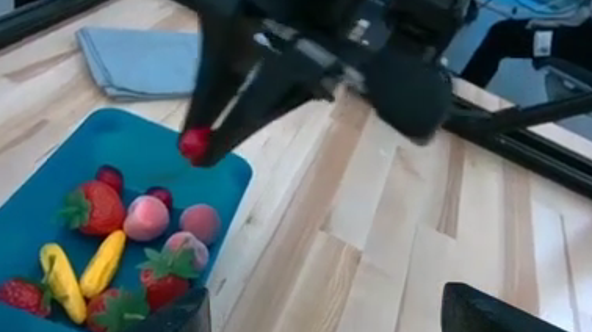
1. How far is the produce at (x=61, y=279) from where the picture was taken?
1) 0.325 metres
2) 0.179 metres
1
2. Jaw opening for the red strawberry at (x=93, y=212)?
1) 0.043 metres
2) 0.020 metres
1
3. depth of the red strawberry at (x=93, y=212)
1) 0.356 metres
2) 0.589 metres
1
